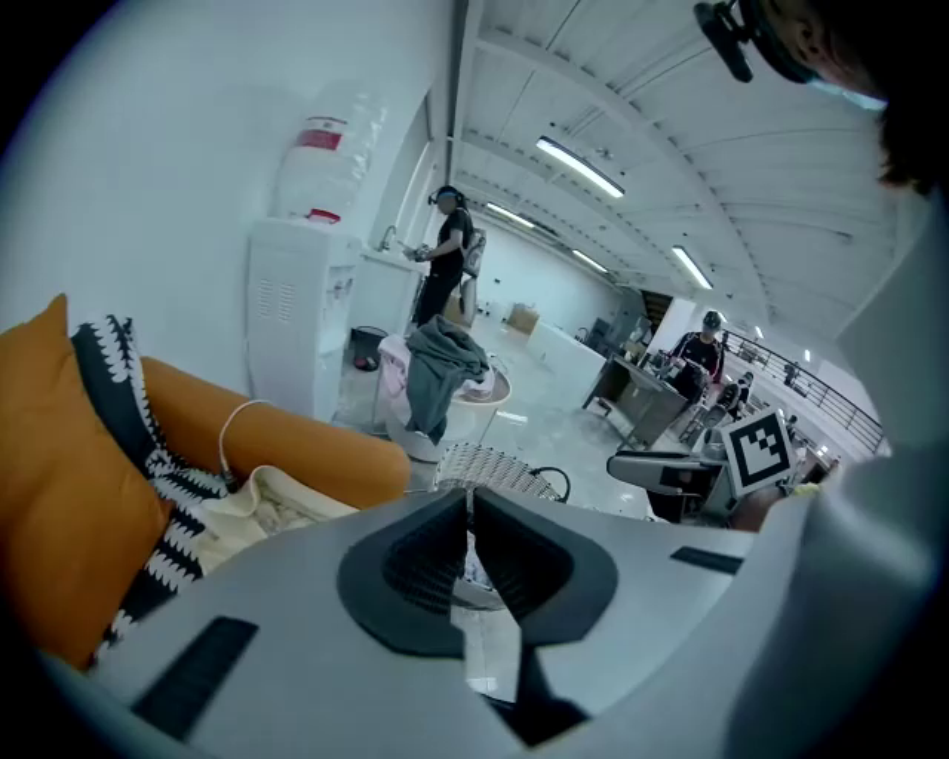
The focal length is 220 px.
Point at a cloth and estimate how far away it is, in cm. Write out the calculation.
Pixel: (447, 356)
Endpoints: (410, 409), (463, 332)
Apparent span = sqrt((463 - 410)^2 + (409 - 332)^2) = 93 px
True span ≈ 33.3 cm
Distance from the camera = focal length * true span / apparent span = 220 * 33.3 / 93 = 78.8 cm
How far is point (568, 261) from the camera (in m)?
5.006
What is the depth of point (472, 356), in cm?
78.2
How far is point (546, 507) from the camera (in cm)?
7.7
